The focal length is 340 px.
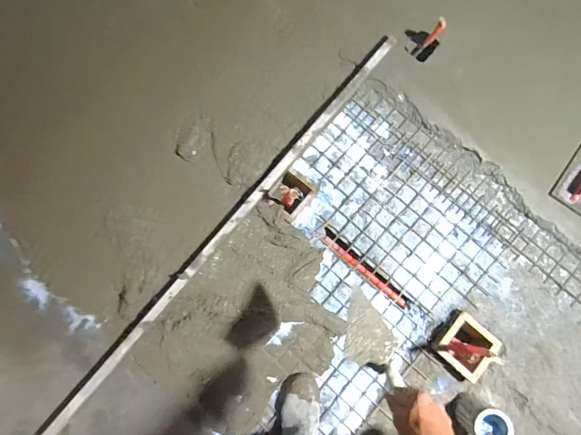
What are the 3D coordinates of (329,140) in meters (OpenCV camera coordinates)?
(0.136, -0.266, 1.185)

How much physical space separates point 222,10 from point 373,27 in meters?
0.56

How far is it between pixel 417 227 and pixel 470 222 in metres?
0.18

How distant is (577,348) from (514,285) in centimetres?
27.0

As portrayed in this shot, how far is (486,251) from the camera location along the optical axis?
112.0cm

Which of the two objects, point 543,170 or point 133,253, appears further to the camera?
point 543,170

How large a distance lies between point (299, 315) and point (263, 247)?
24.2cm

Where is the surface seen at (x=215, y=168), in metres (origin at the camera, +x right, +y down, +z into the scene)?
(-0.249, -0.162, 1.140)

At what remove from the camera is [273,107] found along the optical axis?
3.902ft

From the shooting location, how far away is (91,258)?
1.11 metres

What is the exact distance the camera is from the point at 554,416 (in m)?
1.08

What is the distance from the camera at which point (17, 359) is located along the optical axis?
41.68 inches

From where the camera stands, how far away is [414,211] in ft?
3.77

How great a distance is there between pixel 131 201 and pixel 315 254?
72.2 cm

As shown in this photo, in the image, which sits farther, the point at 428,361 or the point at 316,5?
the point at 316,5

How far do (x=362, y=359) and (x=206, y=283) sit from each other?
575mm

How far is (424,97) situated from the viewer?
1.17 meters

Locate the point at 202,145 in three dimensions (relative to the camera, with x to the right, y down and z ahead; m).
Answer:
(-0.297, -0.240, 1.150)

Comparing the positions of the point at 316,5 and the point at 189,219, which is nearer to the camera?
the point at 189,219

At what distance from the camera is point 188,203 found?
1129 millimetres

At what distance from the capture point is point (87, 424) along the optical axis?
1022mm
